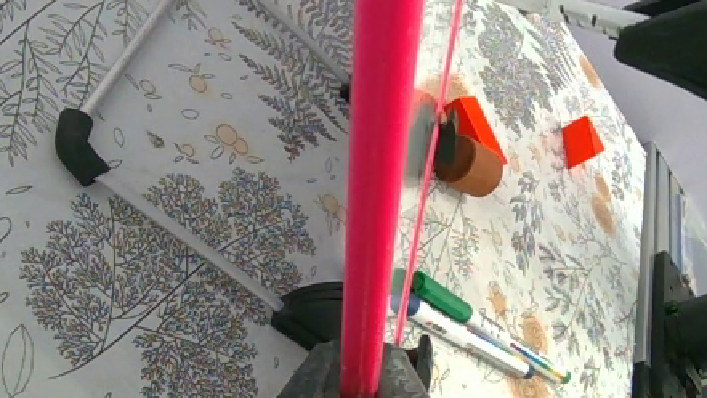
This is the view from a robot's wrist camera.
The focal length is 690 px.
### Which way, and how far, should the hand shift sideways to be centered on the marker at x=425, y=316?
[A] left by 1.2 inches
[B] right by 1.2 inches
B

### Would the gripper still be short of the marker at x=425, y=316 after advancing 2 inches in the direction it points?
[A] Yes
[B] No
A

